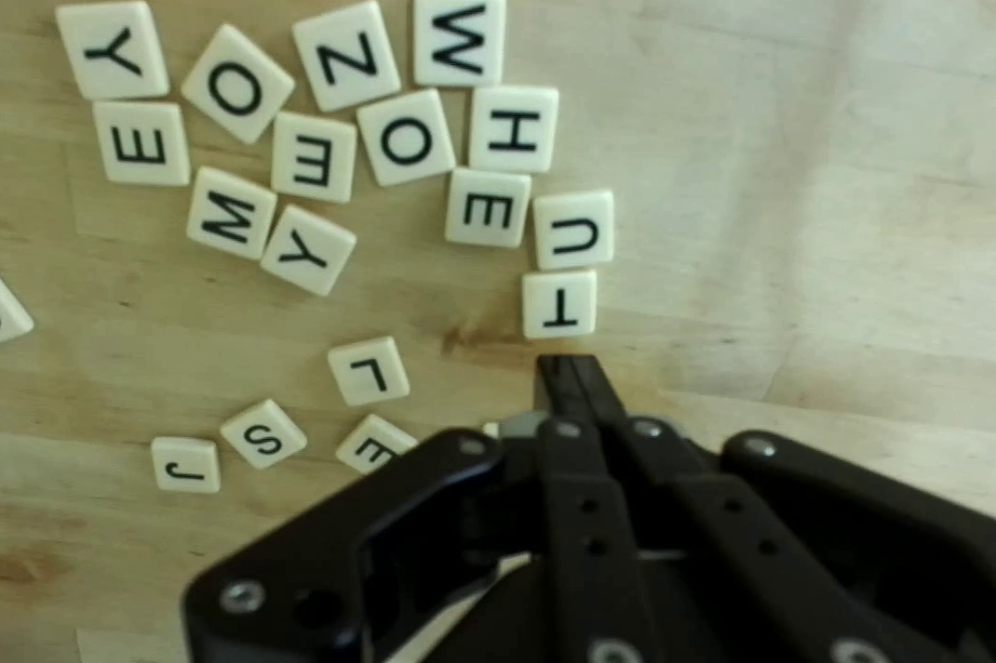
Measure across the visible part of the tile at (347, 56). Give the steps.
Actual size ≈ 1.9 cm
Edges: (304, 70), (389, 44)
Size in the image = √((389 − 304)² + (70 − 44)²) = 89 px
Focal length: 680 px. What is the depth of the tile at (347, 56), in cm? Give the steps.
Depth = focal length × actual size ÷ size in the image = 680 × 1.9 ÷ 89 = 14.5 cm
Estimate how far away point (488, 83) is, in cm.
14.8
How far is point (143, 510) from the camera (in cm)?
22.2
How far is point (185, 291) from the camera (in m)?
0.18
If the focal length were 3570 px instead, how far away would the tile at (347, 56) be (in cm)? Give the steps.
Depth = focal length × actual size ÷ size in the image = 3570 × 1.9 ÷ 89 = 76.2 cm
